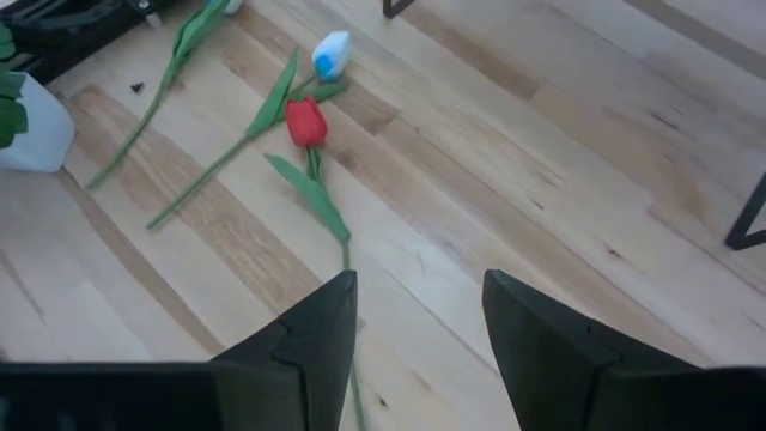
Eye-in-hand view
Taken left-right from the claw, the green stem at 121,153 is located 265 millimeters to the left.
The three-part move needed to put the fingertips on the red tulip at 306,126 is 82 millimeters to the left, 10 millimeters up and 258 millimeters forward.
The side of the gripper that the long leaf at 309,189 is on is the left.
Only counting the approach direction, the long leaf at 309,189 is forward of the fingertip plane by 232 millimeters.
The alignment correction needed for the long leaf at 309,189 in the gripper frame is 78 millimeters to the left and 41 millimeters down.
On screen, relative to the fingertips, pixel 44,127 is higher.
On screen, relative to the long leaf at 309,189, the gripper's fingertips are lower.
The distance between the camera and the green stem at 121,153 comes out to 371 millimeters.
